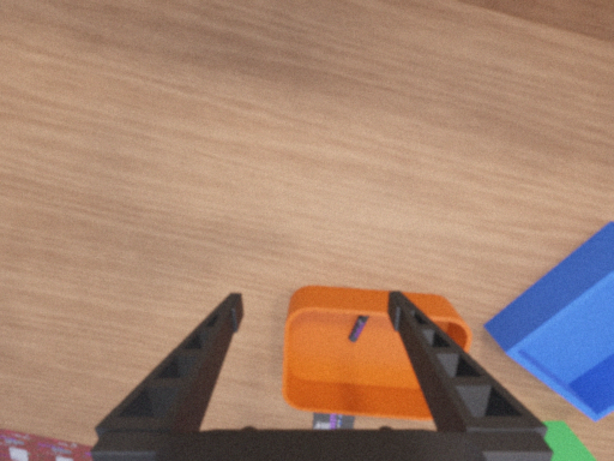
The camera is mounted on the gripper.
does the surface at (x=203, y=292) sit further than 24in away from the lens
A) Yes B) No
B
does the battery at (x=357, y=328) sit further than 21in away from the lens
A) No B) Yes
A
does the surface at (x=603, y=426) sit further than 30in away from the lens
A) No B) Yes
A
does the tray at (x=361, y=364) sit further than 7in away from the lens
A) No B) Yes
B
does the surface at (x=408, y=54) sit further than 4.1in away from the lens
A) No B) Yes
B
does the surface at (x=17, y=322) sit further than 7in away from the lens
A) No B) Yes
B
